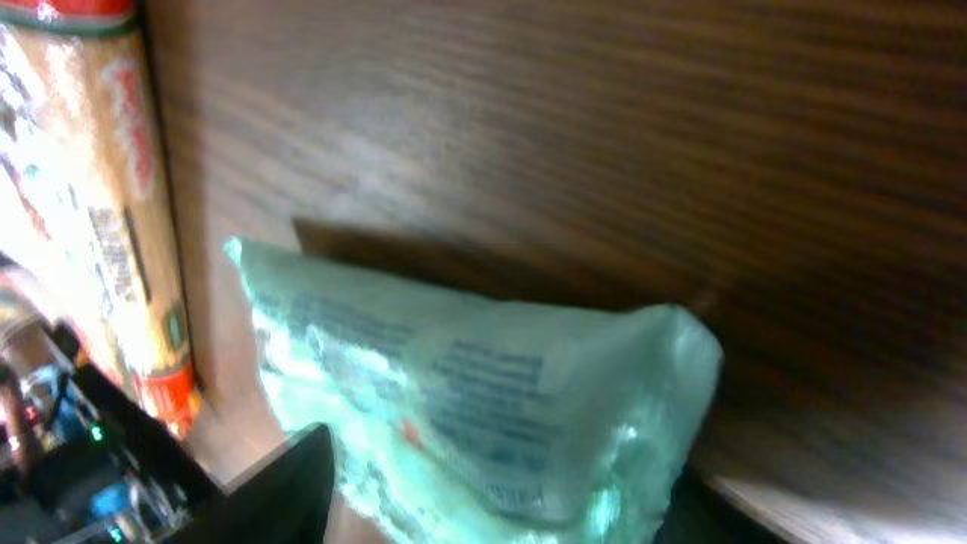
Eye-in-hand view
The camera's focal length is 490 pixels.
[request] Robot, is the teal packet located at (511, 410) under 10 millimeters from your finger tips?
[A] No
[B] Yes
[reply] A
